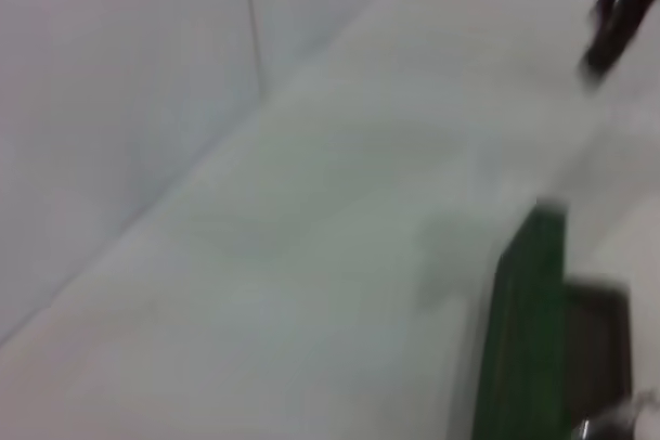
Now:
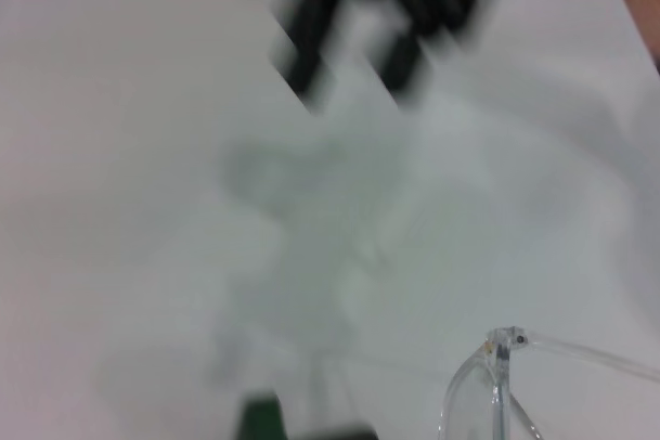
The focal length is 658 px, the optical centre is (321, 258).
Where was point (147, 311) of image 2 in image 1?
[436, 167]
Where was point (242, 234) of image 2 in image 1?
[528, 135]
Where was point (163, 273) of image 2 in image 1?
[454, 146]
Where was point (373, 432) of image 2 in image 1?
[617, 289]
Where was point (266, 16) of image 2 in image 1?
out of view
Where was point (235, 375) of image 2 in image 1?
[500, 225]
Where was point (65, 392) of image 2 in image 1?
[362, 201]
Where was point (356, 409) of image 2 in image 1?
[603, 274]
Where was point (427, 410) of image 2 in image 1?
out of view
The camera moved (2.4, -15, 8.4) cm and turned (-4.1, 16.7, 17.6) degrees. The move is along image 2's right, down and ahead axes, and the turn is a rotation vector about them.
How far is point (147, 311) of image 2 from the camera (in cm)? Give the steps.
In image 1: (436, 167)
Lens distortion: small
Without the rotation = (436, 167) rotated by (4.1, -16.7, -17.6) degrees = (205, 118)
Shift in y = 118 − 311 = -193 px
Pixels from centre = 118 − 258 = -140 px
Depth = (focal length × move down − pixels from centre × move ahead) / shift = (658 × (-15) − (-140) × 8.4) / (-193) = (-9870 − (-1176)) / (-193) = -8694 / (-193) = 45.0 cm
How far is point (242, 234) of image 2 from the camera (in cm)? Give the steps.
In image 1: (528, 135)
Lens distortion: small
Without the rotation = (528, 135) rotated by (4.1, -16.7, -17.6) degrees = (282, 64)
Shift in y = 64 − 234 = -170 px
Pixels from centre = 64 − 258 = -194 px
Depth = (focal length × move down − pixels from centre × move ahead) / shift = (658 × (-15) − (-194) × 8.4) / (-170) = (-9870 − (-1629.6)) / (-170) = -8240.4 / (-170) = 48.5 cm
